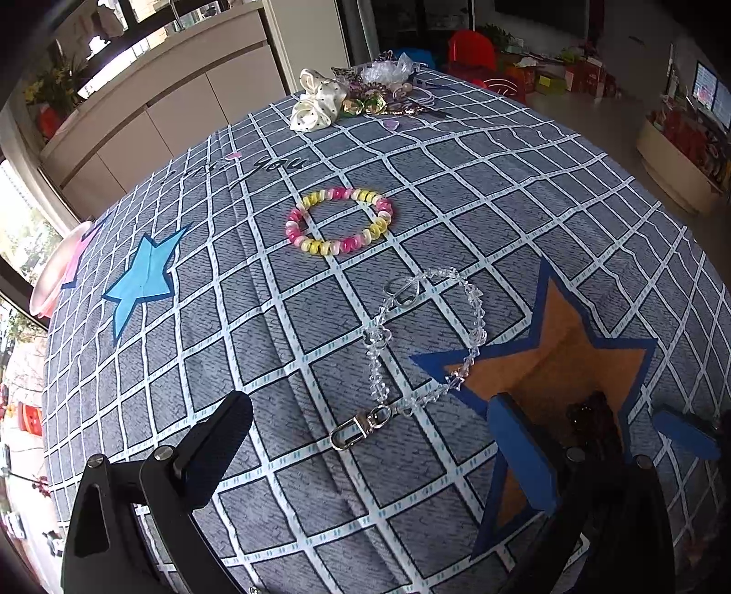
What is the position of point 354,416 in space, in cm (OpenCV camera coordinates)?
(-0.7, 4.8, 12.3)

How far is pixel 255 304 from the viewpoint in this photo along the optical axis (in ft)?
0.535

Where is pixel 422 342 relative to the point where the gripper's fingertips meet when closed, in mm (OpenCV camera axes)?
(27, -20, 7)

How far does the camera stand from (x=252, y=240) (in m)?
0.192

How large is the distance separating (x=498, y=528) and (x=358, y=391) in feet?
0.319

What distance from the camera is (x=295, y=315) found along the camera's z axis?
0.507 ft

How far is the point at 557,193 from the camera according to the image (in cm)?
17.8

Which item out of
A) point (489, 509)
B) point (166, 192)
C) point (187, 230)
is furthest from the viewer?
point (166, 192)

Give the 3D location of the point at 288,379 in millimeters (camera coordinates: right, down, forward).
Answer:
(-42, 35, 140)

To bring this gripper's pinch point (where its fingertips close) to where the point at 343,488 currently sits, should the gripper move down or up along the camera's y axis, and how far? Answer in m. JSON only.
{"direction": "down", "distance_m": 0.045}

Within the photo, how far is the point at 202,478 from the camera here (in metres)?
0.064

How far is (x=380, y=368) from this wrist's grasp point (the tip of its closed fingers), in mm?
11

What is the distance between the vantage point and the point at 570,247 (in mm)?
154

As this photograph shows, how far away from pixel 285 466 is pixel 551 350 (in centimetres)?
14.6

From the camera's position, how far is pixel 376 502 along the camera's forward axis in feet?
0.345

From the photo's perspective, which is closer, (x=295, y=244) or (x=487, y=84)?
(x=295, y=244)

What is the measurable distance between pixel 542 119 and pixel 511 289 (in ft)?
0.951

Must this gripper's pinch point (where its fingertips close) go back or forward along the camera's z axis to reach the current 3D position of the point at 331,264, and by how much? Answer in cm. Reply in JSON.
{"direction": "forward", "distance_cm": 3.9}

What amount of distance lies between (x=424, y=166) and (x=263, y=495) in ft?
0.823

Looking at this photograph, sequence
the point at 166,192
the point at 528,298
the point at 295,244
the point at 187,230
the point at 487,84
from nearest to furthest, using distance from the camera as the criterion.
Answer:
the point at 528,298
the point at 295,244
the point at 187,230
the point at 166,192
the point at 487,84

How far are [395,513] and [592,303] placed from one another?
6.24 inches

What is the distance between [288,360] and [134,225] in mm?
314

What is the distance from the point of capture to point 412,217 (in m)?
0.180

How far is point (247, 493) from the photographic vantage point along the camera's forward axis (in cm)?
11.2

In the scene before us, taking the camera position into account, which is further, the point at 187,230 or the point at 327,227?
the point at 187,230

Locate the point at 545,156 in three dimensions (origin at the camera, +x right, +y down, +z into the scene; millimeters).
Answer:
(176, -156, 209)

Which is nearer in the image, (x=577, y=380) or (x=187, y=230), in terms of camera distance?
(x=577, y=380)
